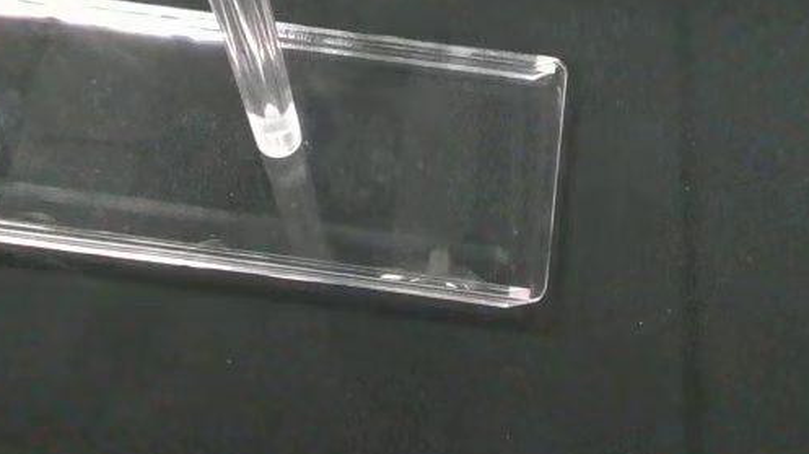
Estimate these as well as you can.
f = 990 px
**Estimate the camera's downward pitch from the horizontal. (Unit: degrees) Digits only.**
68

